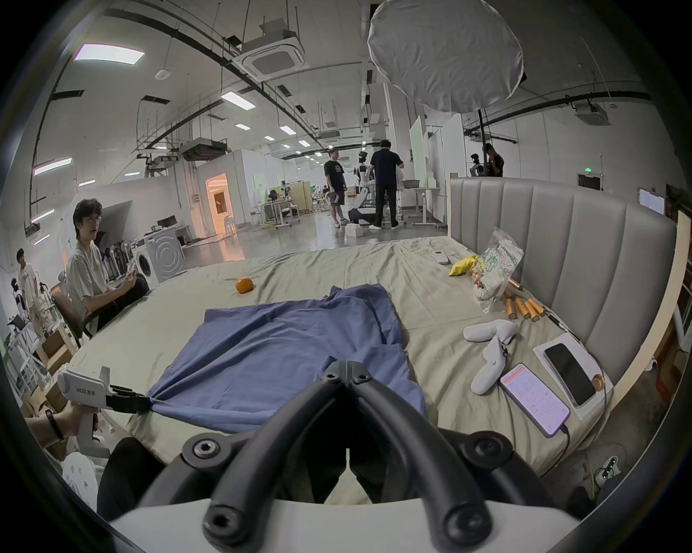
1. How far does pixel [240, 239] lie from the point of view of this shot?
500 cm
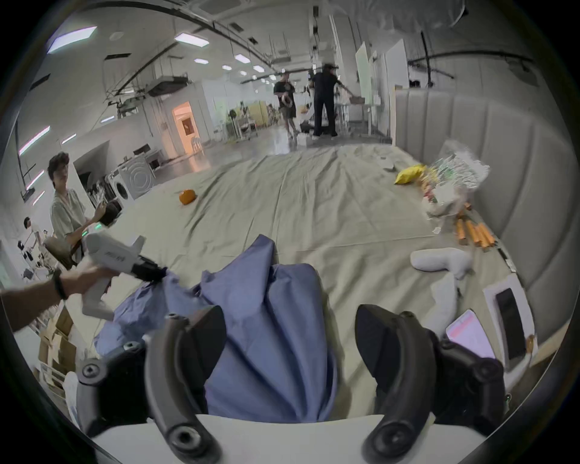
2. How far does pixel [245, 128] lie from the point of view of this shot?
569 cm
